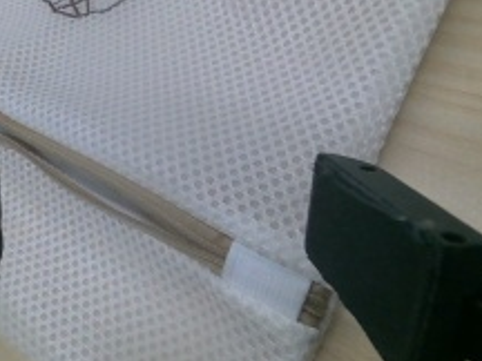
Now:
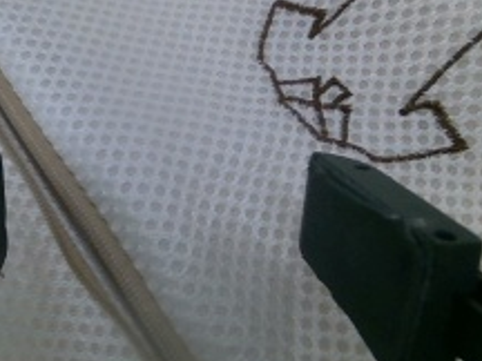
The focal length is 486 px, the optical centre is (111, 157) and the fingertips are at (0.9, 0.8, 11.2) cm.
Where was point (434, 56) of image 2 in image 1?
out of view
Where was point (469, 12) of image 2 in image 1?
out of view
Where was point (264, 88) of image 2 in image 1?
[46, 10]
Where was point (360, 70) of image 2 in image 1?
out of view
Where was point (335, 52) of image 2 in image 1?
out of view
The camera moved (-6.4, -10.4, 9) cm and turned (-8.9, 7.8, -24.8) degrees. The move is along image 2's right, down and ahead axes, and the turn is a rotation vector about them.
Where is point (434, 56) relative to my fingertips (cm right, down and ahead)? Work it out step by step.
Match in image 1: out of view, so can't triangulate
Depth ≈ 12.6 cm
Right of the camera = (x - centre x) * depth / focal length = (434 - 111) * 12.6 / 486 = 8.4 cm
Down from the camera = (y - centre y) * depth / focal length = (56 - 157) * 12.6 / 486 = -2.6 cm
Offset = (right, down, depth) - fingertips = (8.4, -2.6, 12.6) - (0.9, 0.8, 11.2) = (7.5, -3.4, 1.4) cm
Would the fingertips close on that exact spot? no
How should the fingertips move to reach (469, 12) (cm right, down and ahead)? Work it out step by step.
Match in image 1: out of view, so can't triangulate
Depth ≈ 12.7 cm
Right of the camera = (x - centre x) * depth / focal length = (469 - 111) * 12.7 / 486 = 9.4 cm
Down from the camera = (y - centre y) * depth / focal length = (12 - 157) * 12.7 / 486 = -3.8 cm
Offset = (right, down, depth) - fingertips = (9.4, -3.8, 12.7) - (0.9, 0.8, 11.2) = (8.5, -4.6, 1.5) cm
Would the fingertips close on that exact spot? no
